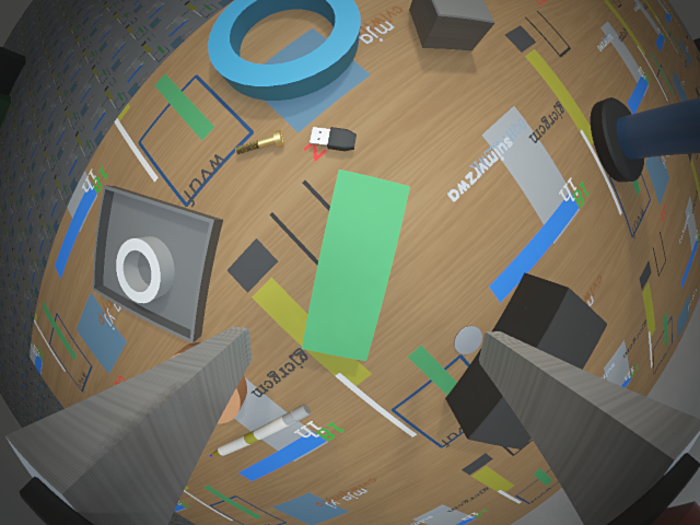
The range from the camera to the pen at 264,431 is 19.6 cm.
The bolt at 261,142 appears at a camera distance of 16.2 cm.
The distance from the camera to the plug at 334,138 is 16.2 cm.
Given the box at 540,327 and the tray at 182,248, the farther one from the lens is the tray.
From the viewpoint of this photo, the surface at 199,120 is 16.5 cm away.
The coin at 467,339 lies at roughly 19.4 cm from the camera.
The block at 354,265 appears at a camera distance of 14.9 cm.
